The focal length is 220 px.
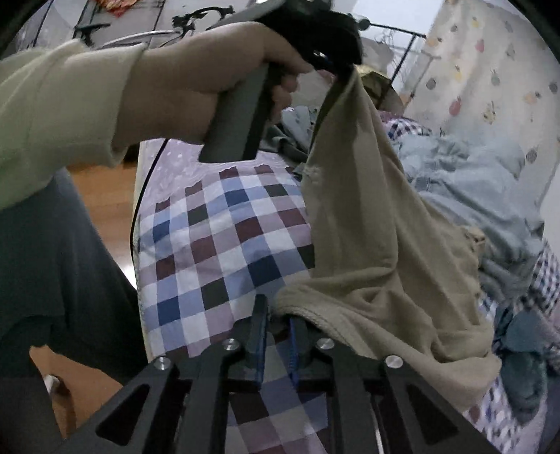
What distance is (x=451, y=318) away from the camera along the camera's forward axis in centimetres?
14.6

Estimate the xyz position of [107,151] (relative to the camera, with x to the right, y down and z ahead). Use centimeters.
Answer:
(-9.3, -4.4, 8.9)

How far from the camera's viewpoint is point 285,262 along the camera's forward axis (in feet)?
0.64

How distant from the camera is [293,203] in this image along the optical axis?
252mm

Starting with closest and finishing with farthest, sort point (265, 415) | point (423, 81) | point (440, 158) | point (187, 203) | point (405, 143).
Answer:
point (265, 415), point (187, 203), point (440, 158), point (405, 143), point (423, 81)

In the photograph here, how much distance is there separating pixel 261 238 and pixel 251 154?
8.6cm

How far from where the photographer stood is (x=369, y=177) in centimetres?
19.5

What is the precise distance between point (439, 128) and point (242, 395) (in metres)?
1.62

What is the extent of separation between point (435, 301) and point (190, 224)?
26.0 cm

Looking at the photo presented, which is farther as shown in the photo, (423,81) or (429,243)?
(423,81)

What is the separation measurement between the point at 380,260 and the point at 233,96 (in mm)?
167

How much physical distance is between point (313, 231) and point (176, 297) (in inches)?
5.66

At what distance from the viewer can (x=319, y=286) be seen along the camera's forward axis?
15.6 cm

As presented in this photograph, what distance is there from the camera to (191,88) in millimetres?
106

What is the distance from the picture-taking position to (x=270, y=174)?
287mm

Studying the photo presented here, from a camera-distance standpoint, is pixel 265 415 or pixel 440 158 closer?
pixel 265 415

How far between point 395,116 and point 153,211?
3.806 ft

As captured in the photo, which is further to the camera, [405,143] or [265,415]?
[405,143]

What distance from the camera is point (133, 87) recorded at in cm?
8.0

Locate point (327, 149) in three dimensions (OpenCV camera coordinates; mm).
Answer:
(51, -84, 227)

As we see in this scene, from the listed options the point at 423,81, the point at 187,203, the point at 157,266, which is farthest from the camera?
the point at 423,81

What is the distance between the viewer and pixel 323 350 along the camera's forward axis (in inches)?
2.83

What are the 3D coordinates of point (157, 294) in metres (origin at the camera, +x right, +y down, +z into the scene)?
(-0.118, 0.064, 0.185)
